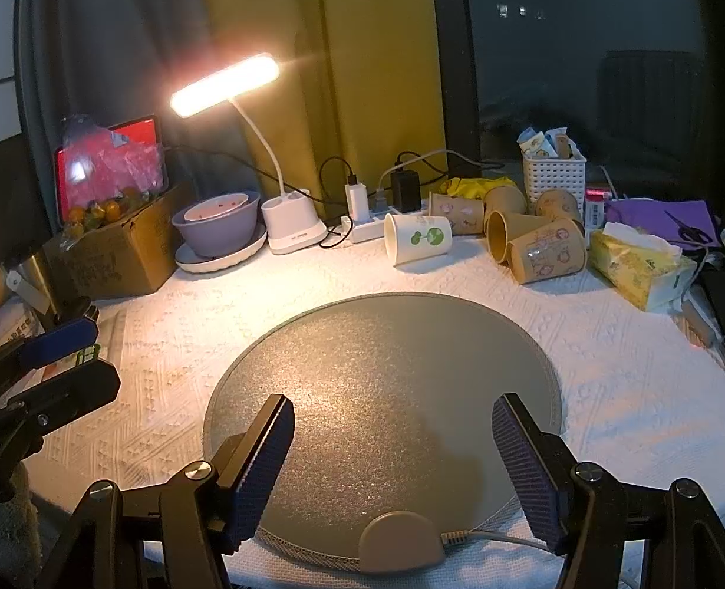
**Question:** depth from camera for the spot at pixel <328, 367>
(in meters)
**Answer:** It's roughly 0.341 m from the lens.

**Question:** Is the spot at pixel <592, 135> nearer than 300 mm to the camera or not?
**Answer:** No.

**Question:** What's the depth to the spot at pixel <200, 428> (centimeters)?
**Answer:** Close to 29.5 cm.

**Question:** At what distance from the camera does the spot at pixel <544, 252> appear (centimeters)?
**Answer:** The camera is 37.4 cm from the spot at pixel <544, 252>.

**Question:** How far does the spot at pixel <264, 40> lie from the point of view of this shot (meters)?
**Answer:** Roughly 0.453 m from the viewpoint.

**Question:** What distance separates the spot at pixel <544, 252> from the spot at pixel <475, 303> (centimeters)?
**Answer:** They're about 10.1 cm apart.

